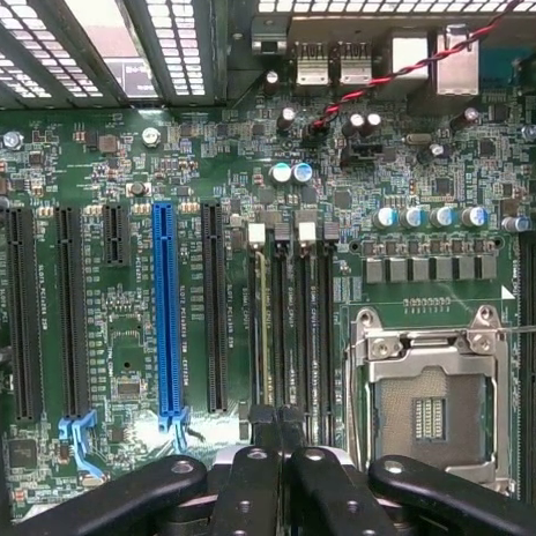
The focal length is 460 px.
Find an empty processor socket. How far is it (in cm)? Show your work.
Position in the image: (433, 403)
Edge pixels: (361, 396), (509, 399)
Size in the image = √((509 - 361)² + (399 - 396)²) = 148 px
Actual size ≈ 7.0 cm
Distance from the camera = focal length · actual size / size in the image = 460 · 7.0 / 148 = 21.8 cm
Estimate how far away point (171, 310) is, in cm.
19.4
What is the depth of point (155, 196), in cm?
19.8
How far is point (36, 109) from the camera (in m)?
0.193
